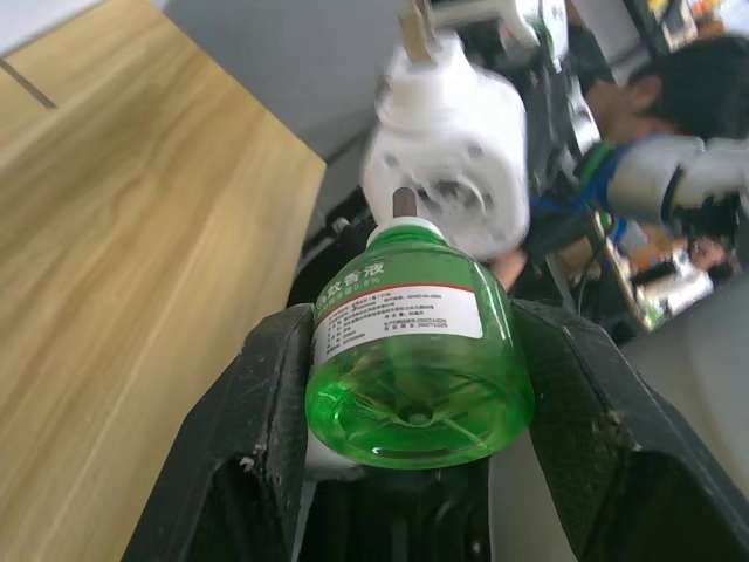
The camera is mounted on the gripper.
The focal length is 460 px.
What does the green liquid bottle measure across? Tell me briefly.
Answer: The green liquid bottle: about 0.036 m.
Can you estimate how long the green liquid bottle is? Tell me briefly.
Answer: Somewhere around 0.055 m.
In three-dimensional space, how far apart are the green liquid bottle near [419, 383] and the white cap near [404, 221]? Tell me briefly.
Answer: They're about 0.047 m apart.
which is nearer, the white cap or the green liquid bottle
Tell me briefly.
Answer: That's the green liquid bottle.
